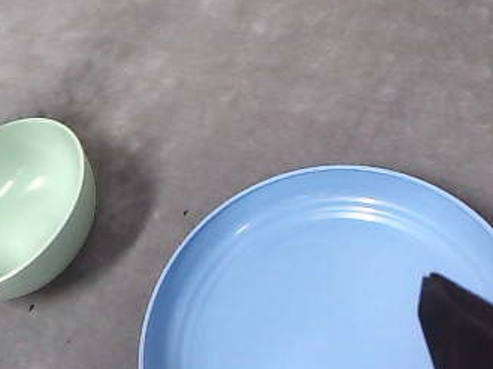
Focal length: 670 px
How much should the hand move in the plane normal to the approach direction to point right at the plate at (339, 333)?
3.5 inches right / 6.1 inches down.
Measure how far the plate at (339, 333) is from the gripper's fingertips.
10.2 inches.
